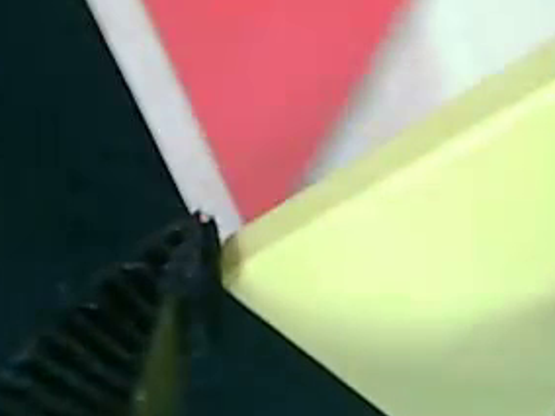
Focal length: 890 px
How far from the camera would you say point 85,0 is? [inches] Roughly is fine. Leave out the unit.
7

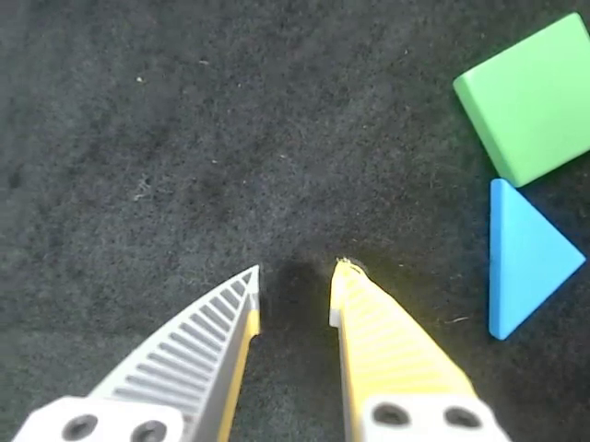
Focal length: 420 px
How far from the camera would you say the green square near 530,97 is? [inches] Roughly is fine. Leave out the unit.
4

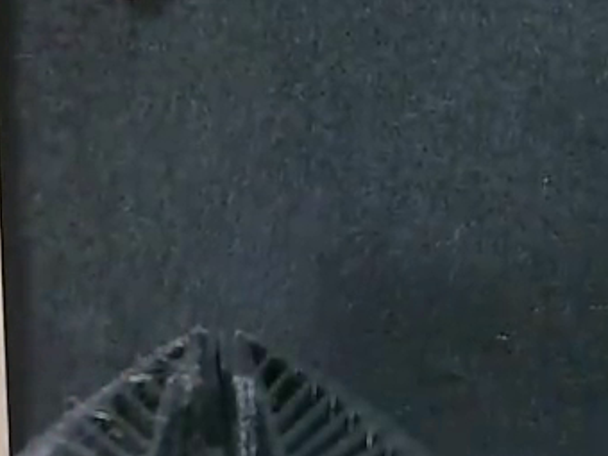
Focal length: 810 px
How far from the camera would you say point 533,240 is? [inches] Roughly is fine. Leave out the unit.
7

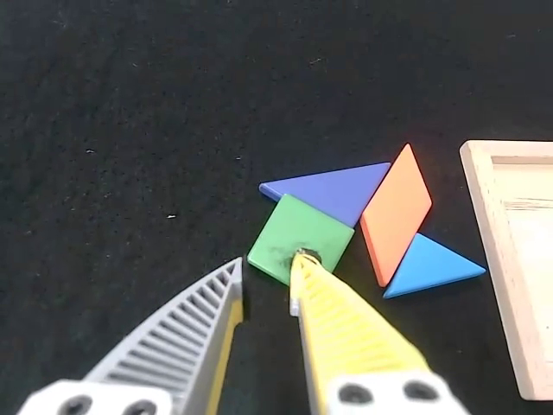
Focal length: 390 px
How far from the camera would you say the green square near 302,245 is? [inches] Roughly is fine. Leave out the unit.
6

